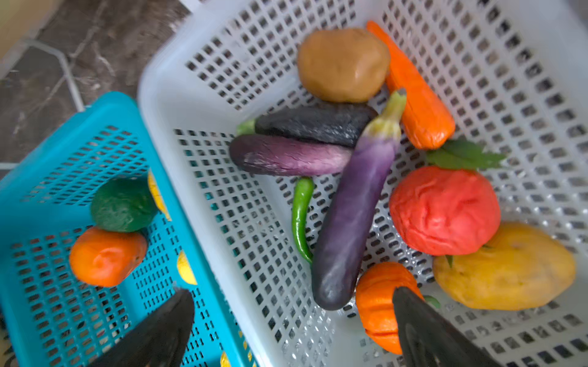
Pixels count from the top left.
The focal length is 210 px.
**Tell me the distance from the viewpoint to pixel <67, 50>.**
343 mm

**From where the camera stands, is pixel <383, 102> or the white basket near <149, 95> closer?**
the white basket near <149, 95>

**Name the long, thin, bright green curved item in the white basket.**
It looks like a green chili pepper.

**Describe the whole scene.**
A white perforated basket holds an assortment of what look like vegetables and fruit, including eggplants, a carrot, a green chili and a small pumpkin. Beside it on the left is a turquoise basket with a few more items, such as a dark green one and an orange one. Dark gripper fingers show at the bottom edge, and a dark floor with pale lines is visible at the upper left.

**How far are pixel <260, 339> and the white basket near <149, 95> from each other?**
211 mm

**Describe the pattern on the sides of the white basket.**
Its sides are covered with rows of small holes.

